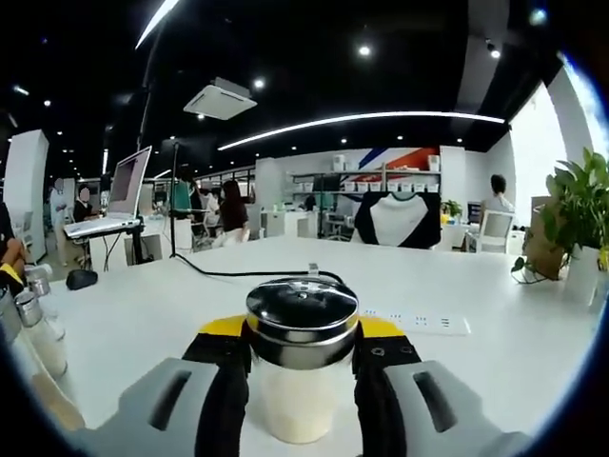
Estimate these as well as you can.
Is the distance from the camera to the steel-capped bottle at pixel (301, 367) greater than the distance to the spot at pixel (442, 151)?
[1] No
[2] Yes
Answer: 1
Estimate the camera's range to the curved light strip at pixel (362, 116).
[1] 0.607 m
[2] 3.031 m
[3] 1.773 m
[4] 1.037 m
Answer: 2
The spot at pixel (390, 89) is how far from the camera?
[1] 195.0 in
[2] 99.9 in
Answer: 2
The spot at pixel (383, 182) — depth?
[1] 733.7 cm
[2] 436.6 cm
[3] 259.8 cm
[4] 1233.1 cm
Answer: 2
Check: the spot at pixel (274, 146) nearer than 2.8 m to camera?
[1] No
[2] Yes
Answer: 1
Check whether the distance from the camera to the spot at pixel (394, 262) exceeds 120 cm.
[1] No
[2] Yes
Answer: 1
